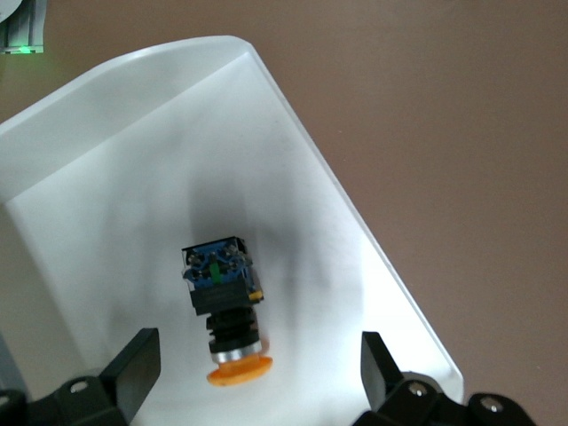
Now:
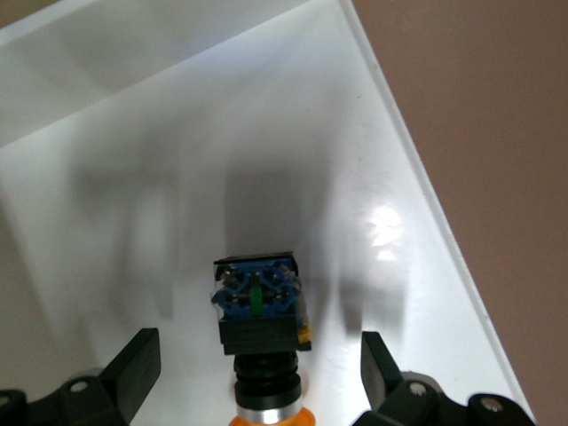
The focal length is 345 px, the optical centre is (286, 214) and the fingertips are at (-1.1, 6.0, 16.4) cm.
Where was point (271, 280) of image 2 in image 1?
[224, 257]
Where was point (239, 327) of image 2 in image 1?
[204, 293]
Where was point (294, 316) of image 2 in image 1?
[243, 280]
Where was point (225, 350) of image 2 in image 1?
[197, 311]
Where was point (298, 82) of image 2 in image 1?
[231, 117]
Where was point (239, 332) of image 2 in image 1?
[205, 297]
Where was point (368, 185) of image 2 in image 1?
[292, 182]
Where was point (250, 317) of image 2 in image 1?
[212, 285]
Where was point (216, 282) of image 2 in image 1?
[185, 264]
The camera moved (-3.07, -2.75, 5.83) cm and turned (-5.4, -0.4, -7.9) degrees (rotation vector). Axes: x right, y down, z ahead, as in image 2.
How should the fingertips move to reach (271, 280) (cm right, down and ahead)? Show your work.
Same point in image 1: (224, 257)
Lens distortion: small
Without the rotation = (224, 257) rotated by (5.4, 0.4, 7.9) degrees = (224, 216)
Disparity in y = 216 - 280 = -64 px
Pixels from centre = 216 - 214 = 2 px
Depth = (focal length * move down - pixels from centre * move ahead) / disparity = (345 * (-2.75) - 2 * 5.83) / (-64) = (-948.75 - 11.66) / (-64) = -960.41 / (-64) = 15.0 cm
Right of the camera = (x - centre x) * depth / focal length = (271 - 286) * 15.0 / 345 = -0.7 cm
Down from the camera = (y - centre y) * depth / focal length = (280 - 214) * 15.0 / 345 = 2.9 cm
Offset = (right, down, depth) - fingertips = (-0.7, 2.9, 15.0) - (-1.1, 6.0, 16.4) = (0.4, -3.1, -1.4) cm
Between the fingers? no
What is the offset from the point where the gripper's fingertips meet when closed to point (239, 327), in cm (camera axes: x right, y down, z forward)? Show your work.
Same point in image 1: (204, 293)
Lens distortion: small
Without the rotation = (204, 293) rotated by (5.4, 0.4, 7.9) degrees = (200, 248)
Disparity in y = 248 - 327 = -79 px
Pixels from centre = 248 - 214 = 34 px
Depth = (focal length * move down - pixels from centre * move ahead) / disparity = (345 * (-2.75) - 34 * 5.83) / (-79) = (-948.75 - 198.22) / (-79) = -1146.97 / (-79) = 14.5 cm
Right of the camera = (x - centre x) * depth / focal length = (239 - 286) * 14.5 / 345 = -2.0 cm
Down from the camera = (y - centre y) * depth / focal length = (327 - 214) * 14.5 / 345 = 4.7 cm
Offset = (right, down, depth) - fingertips = (-2.0, 4.7, 14.5) - (-1.1, 6.0, 16.4) = (-0.9, -1.3, -1.9) cm
Between the fingers? maybe
